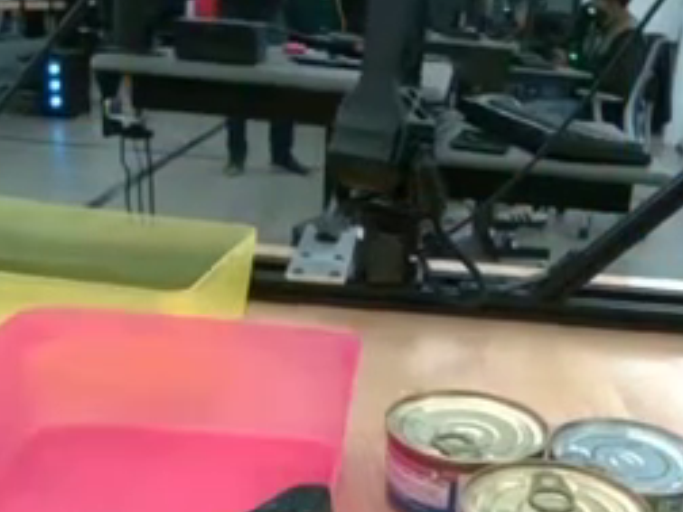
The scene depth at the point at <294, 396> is 50.6cm.
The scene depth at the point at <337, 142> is 72.2cm.
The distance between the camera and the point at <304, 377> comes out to 50.2cm.
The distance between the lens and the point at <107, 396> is 51.2cm.
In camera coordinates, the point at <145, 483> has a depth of 45.7cm.
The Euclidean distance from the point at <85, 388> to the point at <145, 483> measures 7.9cm.
